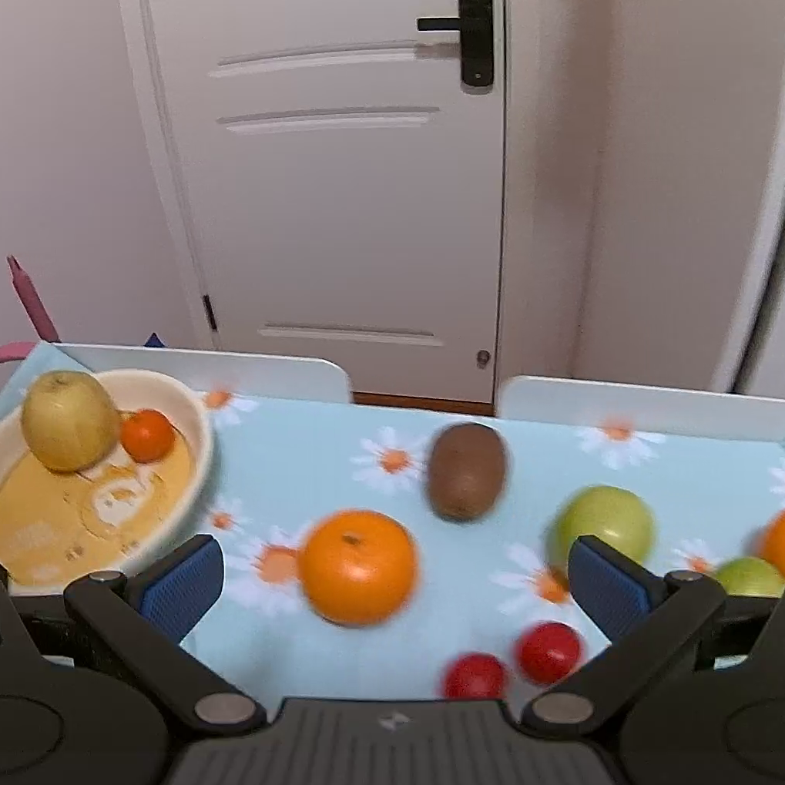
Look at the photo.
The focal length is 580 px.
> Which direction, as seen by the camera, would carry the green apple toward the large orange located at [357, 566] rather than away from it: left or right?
left
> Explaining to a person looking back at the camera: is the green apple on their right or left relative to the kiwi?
left
